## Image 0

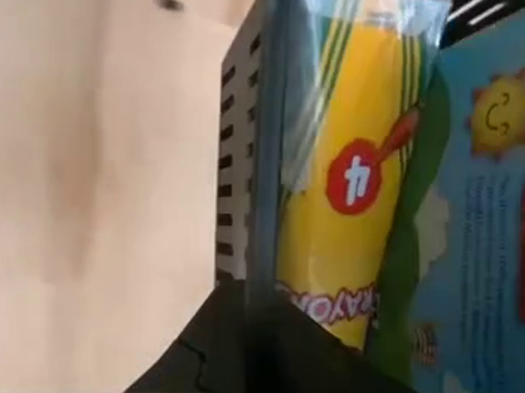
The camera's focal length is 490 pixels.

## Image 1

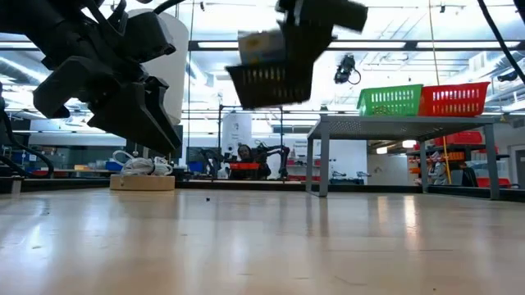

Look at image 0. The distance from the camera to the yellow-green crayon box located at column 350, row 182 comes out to 12 cm.
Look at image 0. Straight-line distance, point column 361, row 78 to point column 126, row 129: 15 cm.
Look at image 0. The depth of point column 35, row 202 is 21 cm.
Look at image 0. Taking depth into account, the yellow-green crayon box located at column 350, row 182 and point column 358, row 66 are 3 cm apart.
